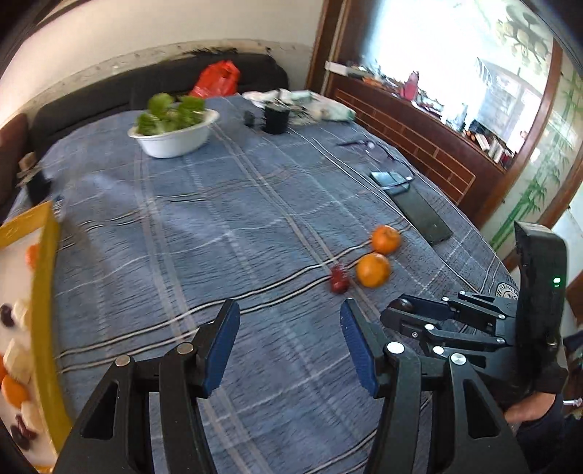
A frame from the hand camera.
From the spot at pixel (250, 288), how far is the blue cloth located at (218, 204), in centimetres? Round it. approx. 12 cm
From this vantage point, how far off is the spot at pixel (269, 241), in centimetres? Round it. approx. 23 cm
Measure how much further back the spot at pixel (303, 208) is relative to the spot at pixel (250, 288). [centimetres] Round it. approx. 8 cm
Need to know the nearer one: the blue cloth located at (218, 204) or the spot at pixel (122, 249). the spot at pixel (122, 249)
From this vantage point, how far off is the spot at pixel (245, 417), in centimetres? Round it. approx. 12 cm
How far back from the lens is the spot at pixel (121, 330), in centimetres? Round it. approx. 14 cm
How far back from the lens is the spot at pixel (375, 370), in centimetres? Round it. approx. 6 cm
